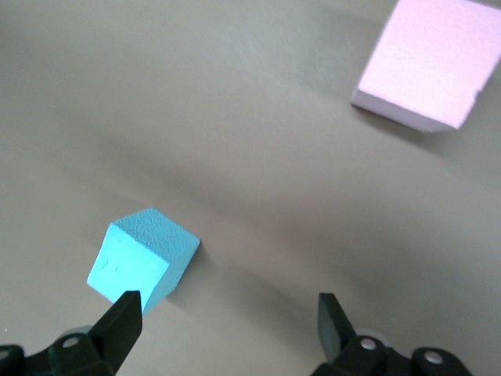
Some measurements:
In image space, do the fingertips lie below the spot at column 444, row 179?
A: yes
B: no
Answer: A
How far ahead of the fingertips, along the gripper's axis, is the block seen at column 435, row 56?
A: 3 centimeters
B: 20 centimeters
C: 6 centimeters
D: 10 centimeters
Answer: A
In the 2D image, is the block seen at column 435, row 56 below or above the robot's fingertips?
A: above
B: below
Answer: A
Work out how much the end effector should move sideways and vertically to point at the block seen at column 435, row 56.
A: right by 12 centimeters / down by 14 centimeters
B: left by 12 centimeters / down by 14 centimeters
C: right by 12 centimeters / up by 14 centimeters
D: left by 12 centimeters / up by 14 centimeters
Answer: C
